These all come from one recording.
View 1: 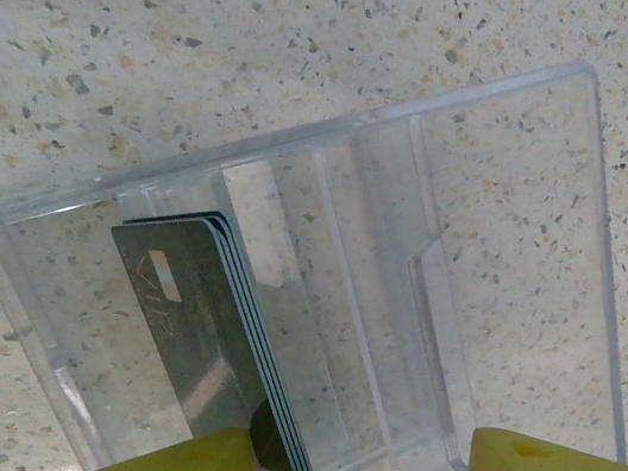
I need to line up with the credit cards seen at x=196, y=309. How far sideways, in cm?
left by 3.1 centimetres

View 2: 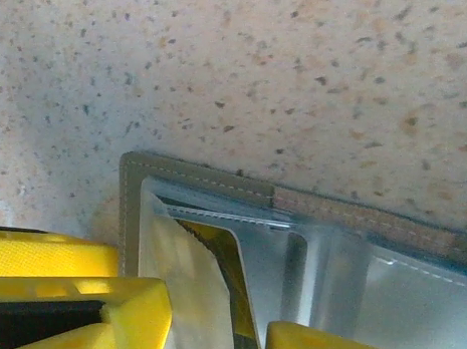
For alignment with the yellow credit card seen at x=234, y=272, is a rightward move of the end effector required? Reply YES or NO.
YES

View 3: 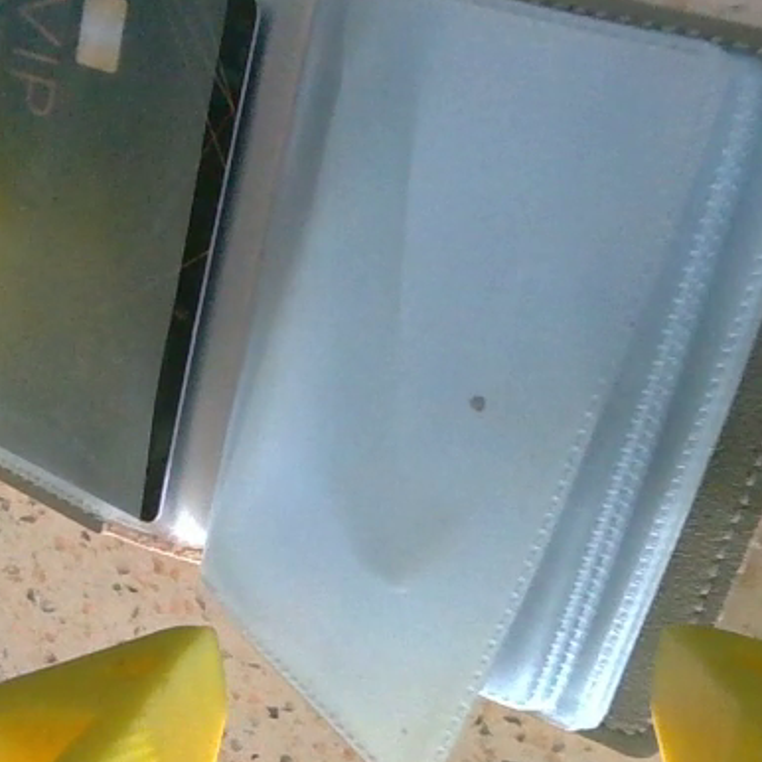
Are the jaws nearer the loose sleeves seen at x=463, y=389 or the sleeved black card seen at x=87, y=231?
the loose sleeves

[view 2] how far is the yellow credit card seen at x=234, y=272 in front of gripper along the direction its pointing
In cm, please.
2.7 centimetres

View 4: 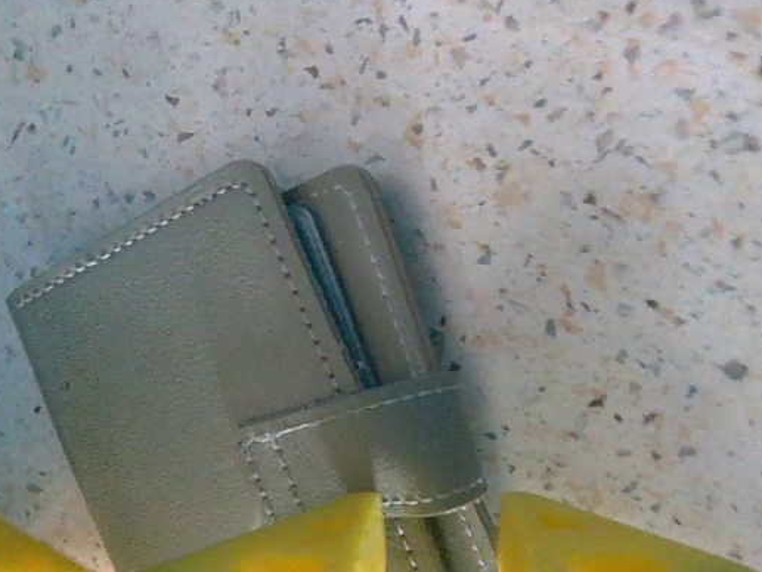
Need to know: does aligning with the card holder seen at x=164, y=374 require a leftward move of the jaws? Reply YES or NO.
YES

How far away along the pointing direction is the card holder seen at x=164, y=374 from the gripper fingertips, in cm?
2.0 centimetres

